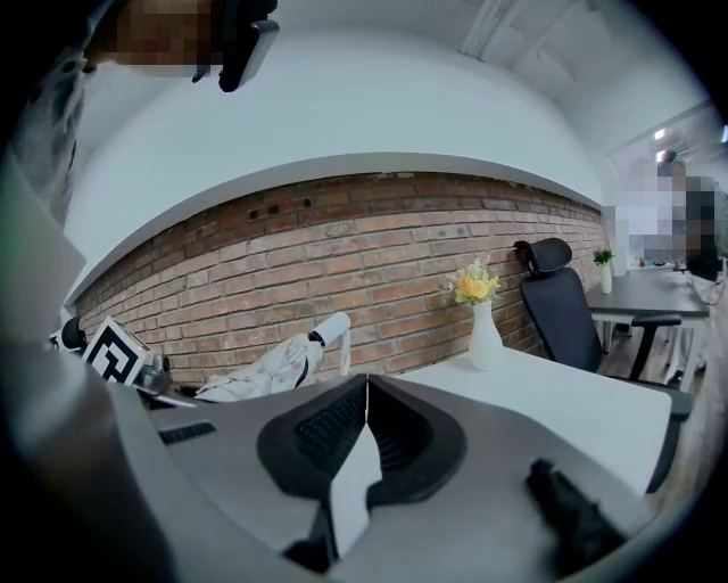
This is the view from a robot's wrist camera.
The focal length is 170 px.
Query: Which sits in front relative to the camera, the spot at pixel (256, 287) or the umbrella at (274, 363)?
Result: the umbrella at (274, 363)
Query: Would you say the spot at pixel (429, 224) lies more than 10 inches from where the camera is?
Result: yes
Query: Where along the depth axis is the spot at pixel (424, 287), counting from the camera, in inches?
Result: 22.1 inches
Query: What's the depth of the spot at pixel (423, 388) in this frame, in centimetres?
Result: 8.6 centimetres
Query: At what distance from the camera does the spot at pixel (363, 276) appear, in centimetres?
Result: 54.0 centimetres
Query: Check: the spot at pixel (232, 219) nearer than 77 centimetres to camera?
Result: yes
